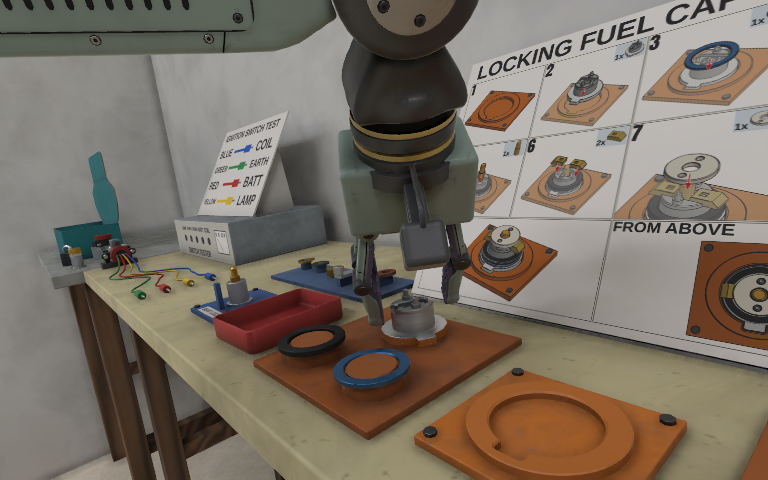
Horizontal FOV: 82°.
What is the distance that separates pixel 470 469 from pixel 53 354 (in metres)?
1.882

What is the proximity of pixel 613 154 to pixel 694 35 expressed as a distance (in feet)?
0.371

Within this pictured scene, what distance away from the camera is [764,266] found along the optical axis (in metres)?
0.287

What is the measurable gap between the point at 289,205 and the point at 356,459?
0.780m

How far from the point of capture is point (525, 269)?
41.5 centimetres

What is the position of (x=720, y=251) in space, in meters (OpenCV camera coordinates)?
(0.234, 0.008, 0.307)

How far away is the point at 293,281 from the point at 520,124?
373 mm

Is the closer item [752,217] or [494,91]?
[752,217]

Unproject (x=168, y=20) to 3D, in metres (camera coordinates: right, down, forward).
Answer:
(-0.088, -0.090, 0.181)

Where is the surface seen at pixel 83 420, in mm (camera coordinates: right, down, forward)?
(-1135, 682, 1671)

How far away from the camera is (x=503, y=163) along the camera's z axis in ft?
1.562

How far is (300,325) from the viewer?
433mm

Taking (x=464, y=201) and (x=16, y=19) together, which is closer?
(x=16, y=19)

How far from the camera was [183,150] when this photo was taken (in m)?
1.687

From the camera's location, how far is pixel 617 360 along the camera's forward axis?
313 mm

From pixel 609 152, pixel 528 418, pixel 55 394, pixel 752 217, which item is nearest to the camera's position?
pixel 528 418

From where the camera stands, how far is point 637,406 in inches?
9.78

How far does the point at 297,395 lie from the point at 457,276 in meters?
0.154

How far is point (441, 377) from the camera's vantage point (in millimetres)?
309

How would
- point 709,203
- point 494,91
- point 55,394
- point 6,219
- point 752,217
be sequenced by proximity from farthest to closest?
1. point 55,394
2. point 6,219
3. point 494,91
4. point 709,203
5. point 752,217

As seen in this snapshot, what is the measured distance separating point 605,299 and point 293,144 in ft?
2.795

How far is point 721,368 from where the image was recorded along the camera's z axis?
0.940 feet
